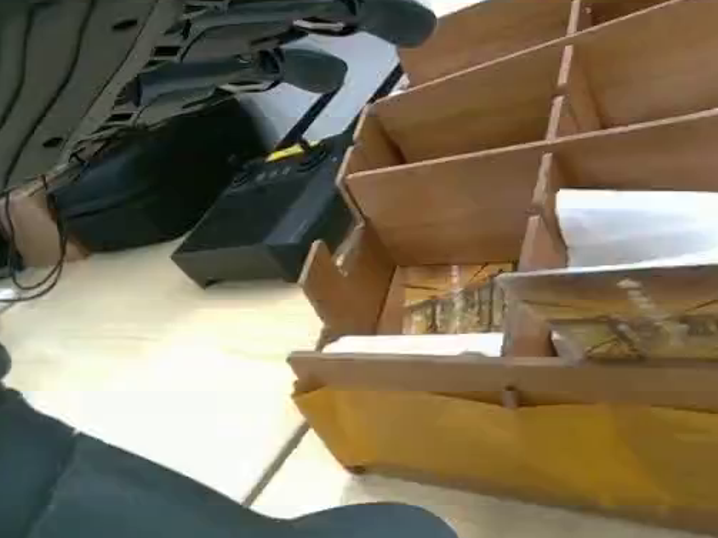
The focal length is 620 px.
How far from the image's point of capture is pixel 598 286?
12.0cm

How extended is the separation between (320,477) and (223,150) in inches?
21.91

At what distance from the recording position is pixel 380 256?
0.949ft

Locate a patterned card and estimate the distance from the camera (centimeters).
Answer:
[661,317], 12.5 centimeters

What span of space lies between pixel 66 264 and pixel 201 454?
704 mm

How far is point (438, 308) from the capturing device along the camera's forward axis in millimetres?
264

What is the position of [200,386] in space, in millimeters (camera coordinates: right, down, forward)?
(-105, 78, 425)

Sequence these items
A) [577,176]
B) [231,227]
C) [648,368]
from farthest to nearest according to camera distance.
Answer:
[231,227] > [577,176] > [648,368]

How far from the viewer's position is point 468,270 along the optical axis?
265mm

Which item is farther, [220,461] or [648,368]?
[220,461]

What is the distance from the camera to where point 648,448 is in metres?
0.166

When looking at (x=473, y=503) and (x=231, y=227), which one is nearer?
(x=473, y=503)

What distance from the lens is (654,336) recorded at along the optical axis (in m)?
0.135

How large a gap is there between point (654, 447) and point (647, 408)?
0.64 inches

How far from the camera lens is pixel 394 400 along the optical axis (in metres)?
0.220

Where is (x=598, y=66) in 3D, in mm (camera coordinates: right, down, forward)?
(92, -78, 229)

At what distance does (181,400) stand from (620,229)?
0.322 m

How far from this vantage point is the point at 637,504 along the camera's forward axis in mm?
186
